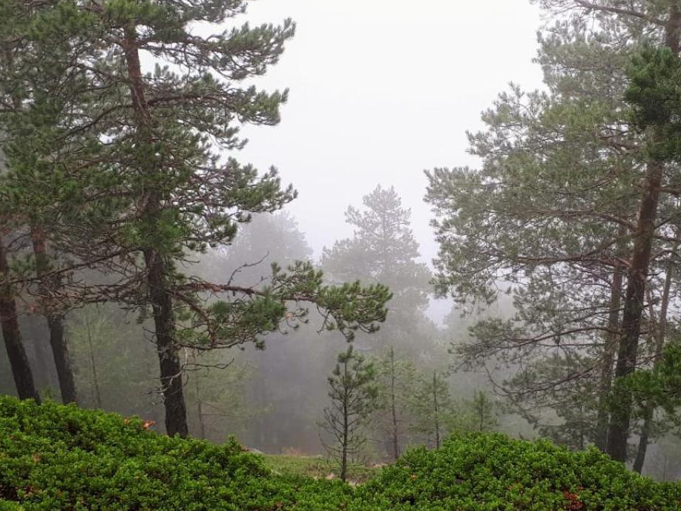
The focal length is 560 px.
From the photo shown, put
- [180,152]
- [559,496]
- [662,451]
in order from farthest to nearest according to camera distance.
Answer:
[662,451]
[180,152]
[559,496]

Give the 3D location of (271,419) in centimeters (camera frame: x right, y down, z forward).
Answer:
(-479, 1190, 4089)

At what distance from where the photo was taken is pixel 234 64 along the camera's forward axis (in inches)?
403

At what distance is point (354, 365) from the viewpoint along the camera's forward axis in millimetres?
11785

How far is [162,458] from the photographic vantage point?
5.90 meters

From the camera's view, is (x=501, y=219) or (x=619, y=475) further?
(x=501, y=219)

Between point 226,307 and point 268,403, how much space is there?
3131 centimetres

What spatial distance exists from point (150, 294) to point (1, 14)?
4.50m

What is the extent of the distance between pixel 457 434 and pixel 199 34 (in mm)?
7742

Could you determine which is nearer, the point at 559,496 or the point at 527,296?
the point at 559,496

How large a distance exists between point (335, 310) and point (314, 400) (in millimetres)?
35108

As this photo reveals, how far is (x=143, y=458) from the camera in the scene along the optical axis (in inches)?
236

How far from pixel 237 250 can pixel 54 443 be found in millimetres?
45178

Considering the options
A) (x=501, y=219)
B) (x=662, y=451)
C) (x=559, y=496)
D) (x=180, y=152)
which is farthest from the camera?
(x=662, y=451)

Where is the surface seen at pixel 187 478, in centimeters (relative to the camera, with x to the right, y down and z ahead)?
(-150, 226, 578)

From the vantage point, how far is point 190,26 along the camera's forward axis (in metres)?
10.4

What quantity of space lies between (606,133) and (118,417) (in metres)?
9.45

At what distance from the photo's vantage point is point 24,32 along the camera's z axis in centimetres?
879

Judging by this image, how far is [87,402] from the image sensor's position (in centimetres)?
2592

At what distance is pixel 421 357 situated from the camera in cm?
3980

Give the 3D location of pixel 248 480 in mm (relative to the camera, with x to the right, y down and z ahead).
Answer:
(-957, 2423, 6052)

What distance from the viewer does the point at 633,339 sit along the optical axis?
1055cm

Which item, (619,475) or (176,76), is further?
(176,76)
